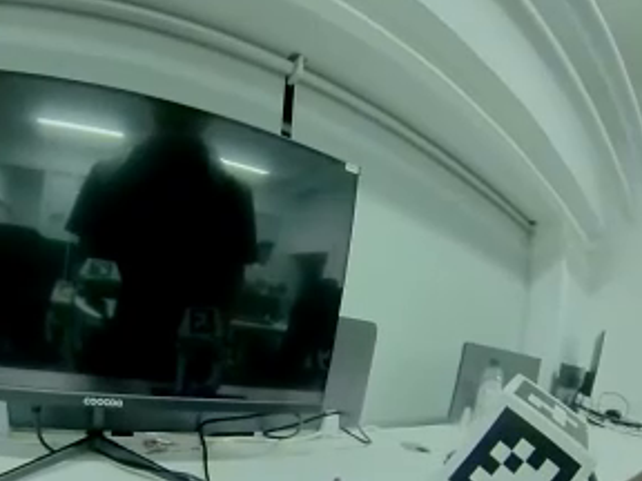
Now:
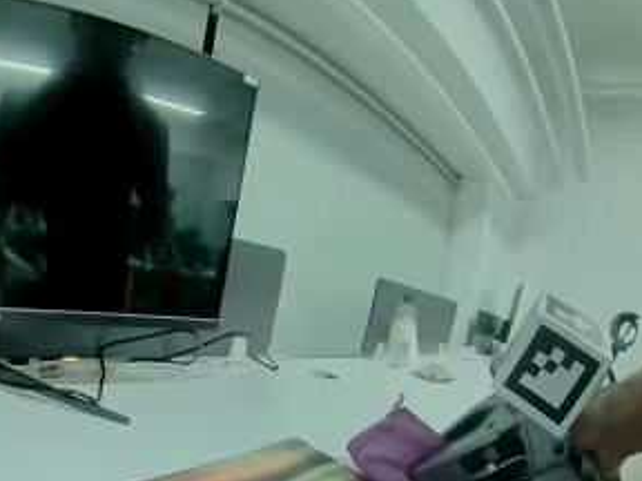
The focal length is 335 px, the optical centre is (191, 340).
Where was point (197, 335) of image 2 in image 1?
[297, 414]
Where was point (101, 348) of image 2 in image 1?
[201, 424]
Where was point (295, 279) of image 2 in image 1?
[385, 348]
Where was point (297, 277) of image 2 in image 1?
[387, 346]
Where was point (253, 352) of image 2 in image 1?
[345, 426]
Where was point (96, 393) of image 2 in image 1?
[204, 473]
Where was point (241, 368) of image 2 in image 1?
[334, 442]
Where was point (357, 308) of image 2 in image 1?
[444, 371]
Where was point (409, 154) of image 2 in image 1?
[483, 207]
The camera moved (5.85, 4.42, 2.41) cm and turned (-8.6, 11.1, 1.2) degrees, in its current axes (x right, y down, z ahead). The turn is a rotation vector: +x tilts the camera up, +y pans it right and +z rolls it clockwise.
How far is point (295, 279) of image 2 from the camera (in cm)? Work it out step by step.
Same point in image 1: (385, 348)
Lens distortion: too large to triangulate
Depth ≈ 111.9 cm
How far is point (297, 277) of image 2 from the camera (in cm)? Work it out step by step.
Same point in image 1: (387, 346)
Lens distortion: too large to triangulate
Depth ≈ 111.9 cm
